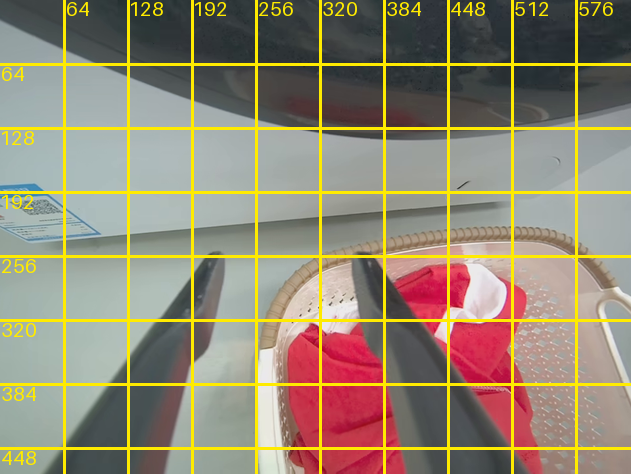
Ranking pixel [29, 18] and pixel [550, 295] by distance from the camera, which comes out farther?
Pixel [550, 295]
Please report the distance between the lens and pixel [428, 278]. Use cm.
29.1 cm
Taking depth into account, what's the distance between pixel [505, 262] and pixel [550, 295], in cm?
4.5 cm
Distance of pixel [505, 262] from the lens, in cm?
30.1 cm
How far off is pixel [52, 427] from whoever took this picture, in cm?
25.7 cm
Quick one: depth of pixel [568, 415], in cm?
27.8 cm
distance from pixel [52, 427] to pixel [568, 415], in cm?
46.2 cm
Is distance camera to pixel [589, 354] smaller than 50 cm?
Yes
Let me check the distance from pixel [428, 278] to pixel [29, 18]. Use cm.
29.8 cm
